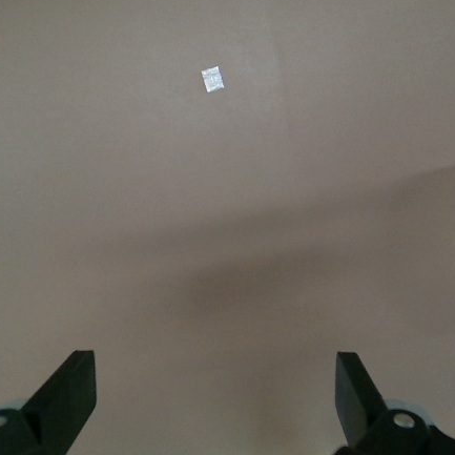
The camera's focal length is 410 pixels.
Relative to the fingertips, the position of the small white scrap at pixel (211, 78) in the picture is higher.
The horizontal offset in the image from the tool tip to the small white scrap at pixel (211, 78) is 3 centimetres left.
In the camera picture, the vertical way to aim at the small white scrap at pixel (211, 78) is up.
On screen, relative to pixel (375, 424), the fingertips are higher.
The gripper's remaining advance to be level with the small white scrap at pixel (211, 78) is 38 centimetres.
